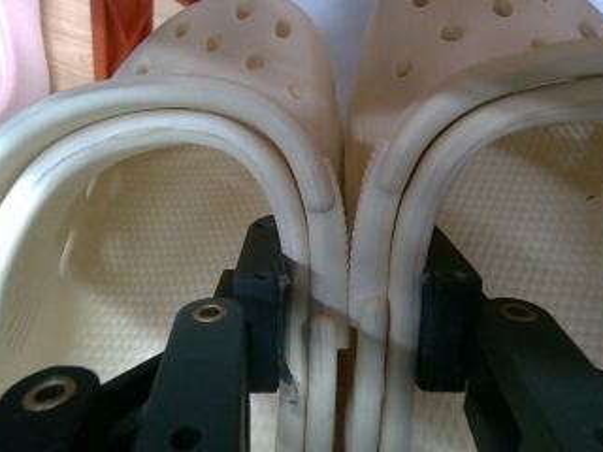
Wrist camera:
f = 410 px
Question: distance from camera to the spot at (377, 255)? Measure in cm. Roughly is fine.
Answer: 8 cm.

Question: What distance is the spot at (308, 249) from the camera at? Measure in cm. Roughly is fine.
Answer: 9 cm.

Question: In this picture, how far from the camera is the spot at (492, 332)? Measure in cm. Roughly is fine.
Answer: 7 cm.

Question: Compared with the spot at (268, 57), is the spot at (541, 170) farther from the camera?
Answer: Yes.

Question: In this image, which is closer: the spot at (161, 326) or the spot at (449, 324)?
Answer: The spot at (449, 324).

